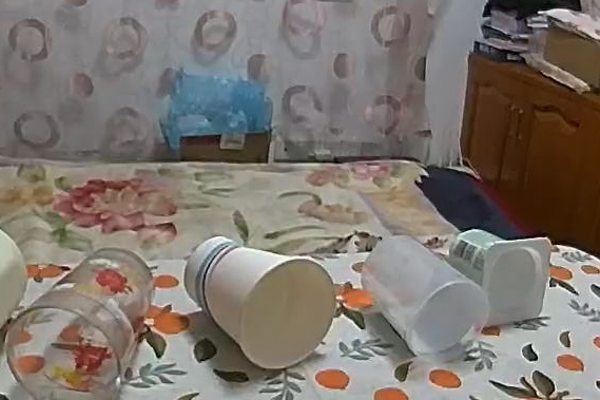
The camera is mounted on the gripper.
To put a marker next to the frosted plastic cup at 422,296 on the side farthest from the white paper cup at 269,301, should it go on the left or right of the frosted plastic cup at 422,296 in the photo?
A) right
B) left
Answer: A
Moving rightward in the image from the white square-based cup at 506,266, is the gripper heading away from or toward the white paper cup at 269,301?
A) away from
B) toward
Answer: A
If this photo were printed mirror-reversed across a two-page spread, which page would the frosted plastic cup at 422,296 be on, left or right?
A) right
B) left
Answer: B
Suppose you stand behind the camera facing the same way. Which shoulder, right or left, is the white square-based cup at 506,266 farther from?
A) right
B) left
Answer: B
